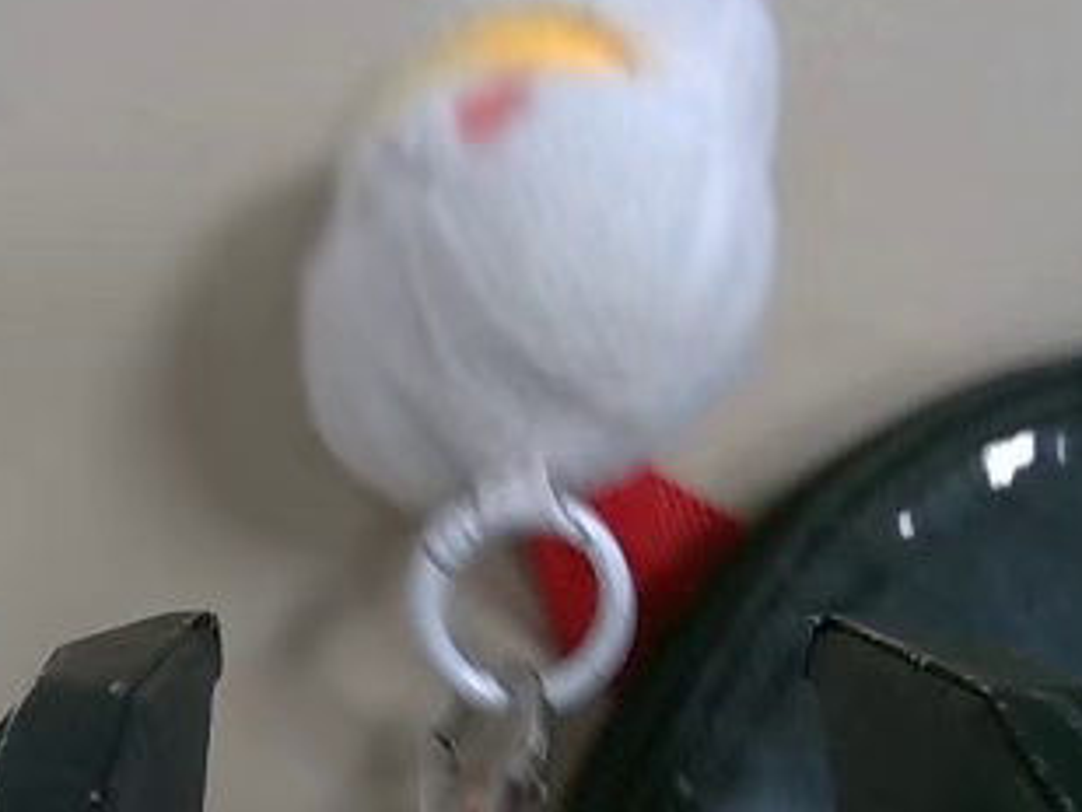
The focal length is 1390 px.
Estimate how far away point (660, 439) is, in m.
0.133
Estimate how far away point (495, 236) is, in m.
0.124
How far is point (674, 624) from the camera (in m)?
0.135
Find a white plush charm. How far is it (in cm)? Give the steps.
Position in the image: (544, 264)
Opposite edges: (334, 211), (772, 211)
Apparent span = 772 - 334 = 438 px
True span ≈ 4.2 cm
Distance = focal length * true span / apparent span = 1390 * 4.2 / 438 = 13.3 cm
